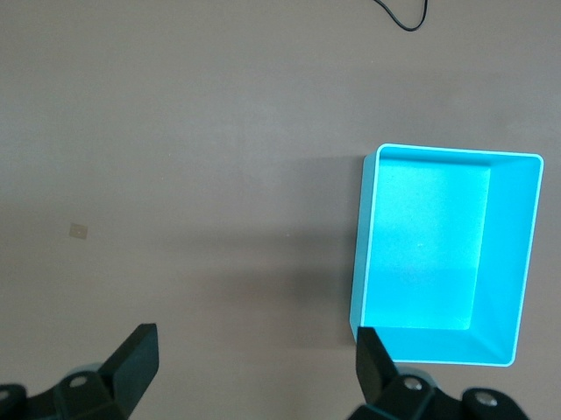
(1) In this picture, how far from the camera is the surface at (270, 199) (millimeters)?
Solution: approximately 573 mm
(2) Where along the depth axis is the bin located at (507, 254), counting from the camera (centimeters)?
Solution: approximately 52 cm
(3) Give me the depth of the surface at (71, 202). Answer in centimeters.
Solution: approximately 56 cm
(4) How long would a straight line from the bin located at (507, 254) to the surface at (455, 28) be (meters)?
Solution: approximately 0.38 m
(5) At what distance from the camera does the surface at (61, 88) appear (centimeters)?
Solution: approximately 55 cm
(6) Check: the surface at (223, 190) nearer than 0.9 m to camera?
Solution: yep
